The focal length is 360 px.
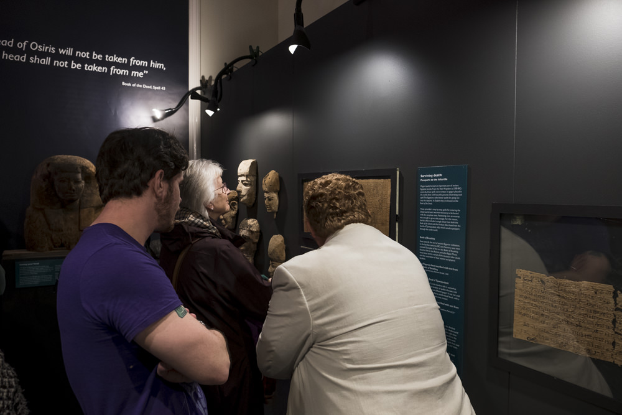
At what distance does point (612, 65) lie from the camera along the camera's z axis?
1.36 m

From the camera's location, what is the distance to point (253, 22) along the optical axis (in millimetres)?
5145

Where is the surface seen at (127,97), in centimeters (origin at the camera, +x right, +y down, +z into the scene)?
(-196, -118, 389)

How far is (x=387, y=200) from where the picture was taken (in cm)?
227

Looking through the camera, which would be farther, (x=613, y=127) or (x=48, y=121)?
(x=48, y=121)

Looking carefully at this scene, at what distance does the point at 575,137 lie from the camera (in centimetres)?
147

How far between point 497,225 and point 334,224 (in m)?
0.85

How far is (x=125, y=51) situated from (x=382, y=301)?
3985 millimetres

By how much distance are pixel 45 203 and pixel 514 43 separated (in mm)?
3810

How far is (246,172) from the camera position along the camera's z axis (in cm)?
377

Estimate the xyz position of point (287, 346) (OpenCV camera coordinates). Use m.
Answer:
(-0.08, 0.45, 1.19)

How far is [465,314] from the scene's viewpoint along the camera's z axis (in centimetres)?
187

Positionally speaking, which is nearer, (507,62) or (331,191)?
(331,191)

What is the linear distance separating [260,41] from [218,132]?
167cm

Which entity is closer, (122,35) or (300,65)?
(300,65)

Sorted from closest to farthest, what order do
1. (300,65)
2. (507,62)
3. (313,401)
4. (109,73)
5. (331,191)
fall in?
1. (313,401)
2. (331,191)
3. (507,62)
4. (300,65)
5. (109,73)

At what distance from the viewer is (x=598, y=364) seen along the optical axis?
54.3 inches

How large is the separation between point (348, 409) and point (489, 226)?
1121 mm

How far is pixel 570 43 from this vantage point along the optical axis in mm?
1467

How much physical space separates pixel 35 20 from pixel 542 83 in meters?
4.23

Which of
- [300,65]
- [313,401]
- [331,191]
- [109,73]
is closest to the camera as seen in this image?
[313,401]

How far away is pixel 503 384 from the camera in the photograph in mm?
1701

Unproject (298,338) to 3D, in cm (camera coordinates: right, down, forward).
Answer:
(-4, 42, 117)
